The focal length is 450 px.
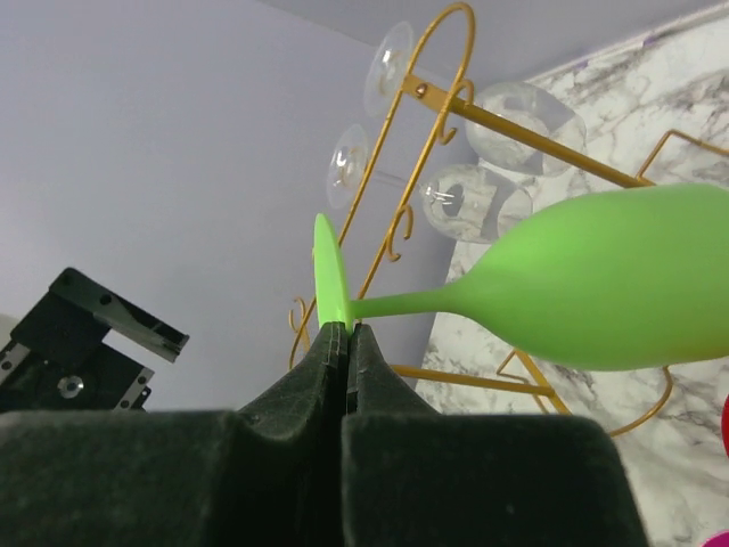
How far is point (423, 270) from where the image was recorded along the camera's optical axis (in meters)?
0.865

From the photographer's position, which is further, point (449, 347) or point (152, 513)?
point (449, 347)

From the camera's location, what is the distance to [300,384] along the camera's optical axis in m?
0.091

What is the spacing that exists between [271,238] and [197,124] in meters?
0.214

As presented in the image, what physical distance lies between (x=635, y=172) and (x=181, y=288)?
66.8 centimetres

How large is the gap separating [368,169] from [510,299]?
19.9 cm

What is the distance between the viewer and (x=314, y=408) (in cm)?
7.8

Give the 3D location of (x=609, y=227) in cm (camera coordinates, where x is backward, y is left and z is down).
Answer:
(-16.3, -8.9, -1.8)

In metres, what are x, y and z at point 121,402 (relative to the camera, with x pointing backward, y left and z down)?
(-0.334, 0.186, 0.095)

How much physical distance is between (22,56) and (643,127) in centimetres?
81.9

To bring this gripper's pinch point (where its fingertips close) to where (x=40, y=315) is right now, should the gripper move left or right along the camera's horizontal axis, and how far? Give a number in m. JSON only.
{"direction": "left", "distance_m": 0.228}

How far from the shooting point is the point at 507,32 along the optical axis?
25.28 inches

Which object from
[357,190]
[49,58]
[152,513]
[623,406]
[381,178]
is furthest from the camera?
[381,178]

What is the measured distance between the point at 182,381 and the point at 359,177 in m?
0.562

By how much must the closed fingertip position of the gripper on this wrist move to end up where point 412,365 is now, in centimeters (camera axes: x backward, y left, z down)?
(-73.7, -9.5, 15.6)

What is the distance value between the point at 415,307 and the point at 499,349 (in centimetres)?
52.7

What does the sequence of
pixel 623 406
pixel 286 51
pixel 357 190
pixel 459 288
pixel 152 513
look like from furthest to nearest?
pixel 286 51 → pixel 623 406 → pixel 357 190 → pixel 459 288 → pixel 152 513

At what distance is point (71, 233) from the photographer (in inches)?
26.12

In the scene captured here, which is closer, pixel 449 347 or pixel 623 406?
pixel 623 406

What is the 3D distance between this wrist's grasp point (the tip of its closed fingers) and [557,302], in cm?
7.7

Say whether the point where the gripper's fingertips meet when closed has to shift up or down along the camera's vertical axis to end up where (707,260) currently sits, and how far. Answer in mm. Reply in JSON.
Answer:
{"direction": "up", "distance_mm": 25}

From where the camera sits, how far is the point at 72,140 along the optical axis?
648mm

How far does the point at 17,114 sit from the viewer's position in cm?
62.1

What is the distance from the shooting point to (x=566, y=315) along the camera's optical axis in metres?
0.163

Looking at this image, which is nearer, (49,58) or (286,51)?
(49,58)

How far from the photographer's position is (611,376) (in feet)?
1.594

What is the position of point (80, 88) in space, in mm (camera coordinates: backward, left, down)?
(-642, 419, -274)
